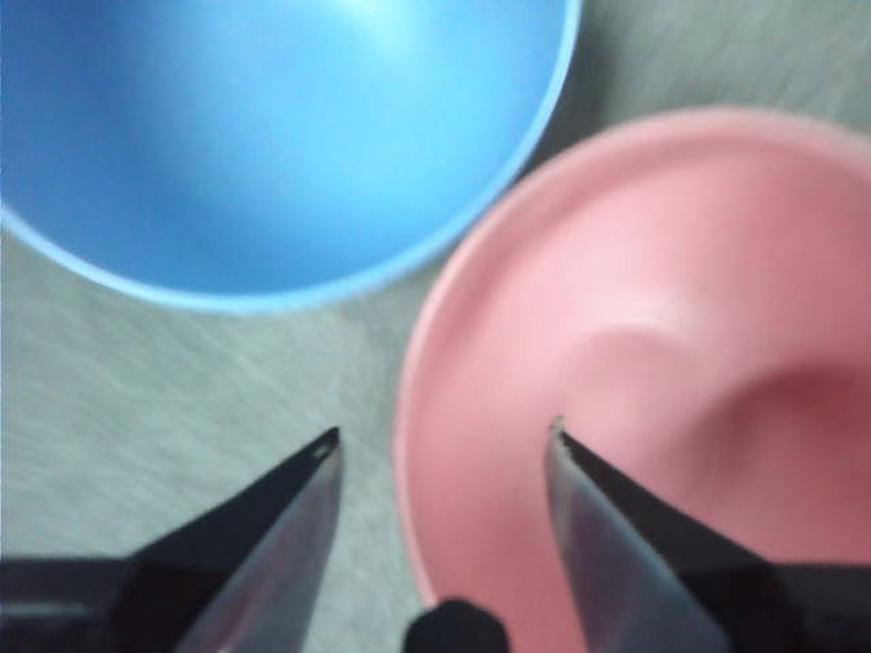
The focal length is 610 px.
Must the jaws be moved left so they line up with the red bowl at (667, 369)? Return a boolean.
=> False
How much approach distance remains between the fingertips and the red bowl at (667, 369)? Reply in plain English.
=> 5.8 cm along the approach axis.
